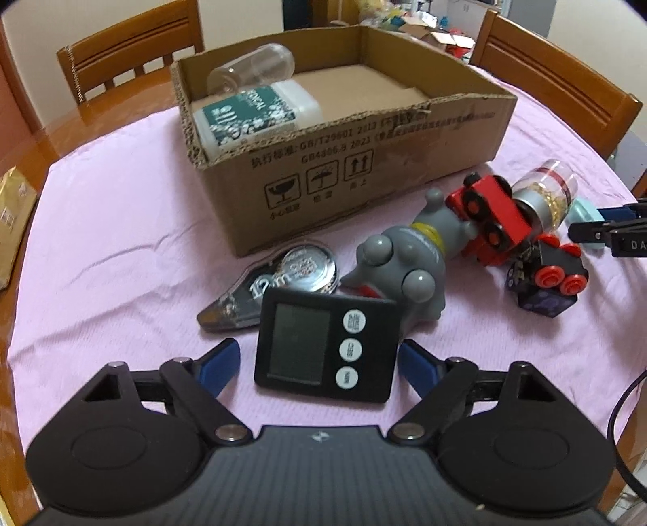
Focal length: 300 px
A gripper closing on the black timer at 325,344 needs an opening of about 69 mm.
In this image, the depth of the black timer at 325,344 is roughly 143 mm.
